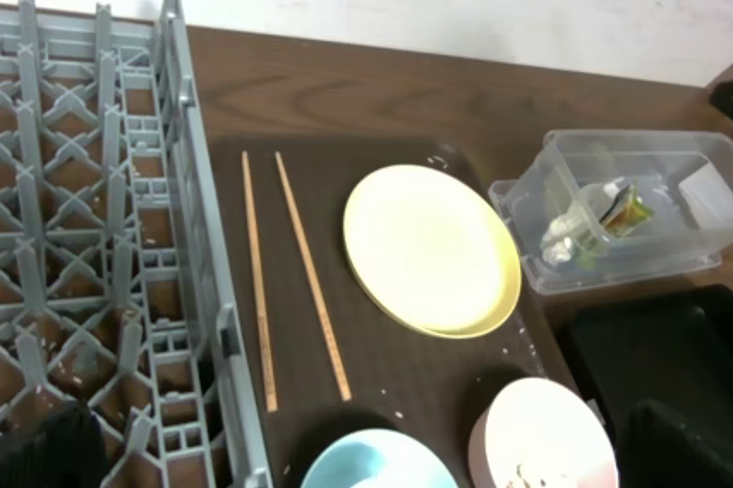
From the camera's viewpoint, the closer of the white bowl at (x=539, y=421) and the yellow plate is the white bowl.
The physical width of the yellow plate comes out to eighteen centimetres.
The camera's distance to the dish rack comes out to thirty-eight centimetres.
